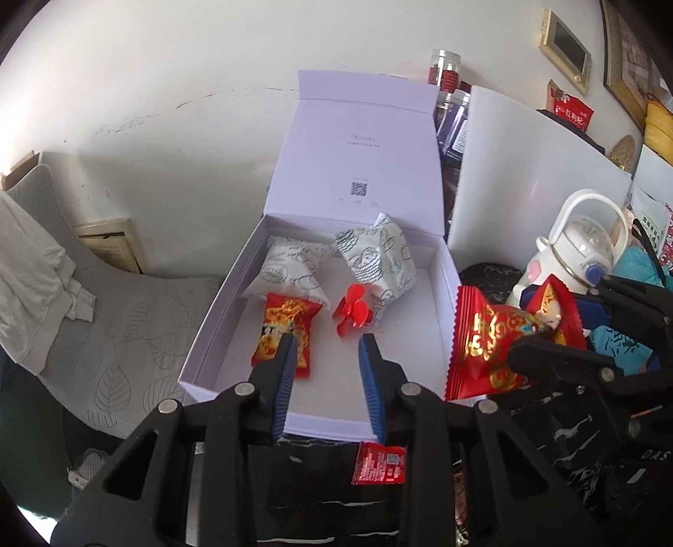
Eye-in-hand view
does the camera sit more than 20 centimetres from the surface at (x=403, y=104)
yes
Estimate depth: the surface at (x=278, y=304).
23.5 centimetres
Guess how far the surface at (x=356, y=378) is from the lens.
21.5 centimetres
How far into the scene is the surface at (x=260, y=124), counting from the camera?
45.4 centimetres
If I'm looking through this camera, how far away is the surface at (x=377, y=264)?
24.5 centimetres
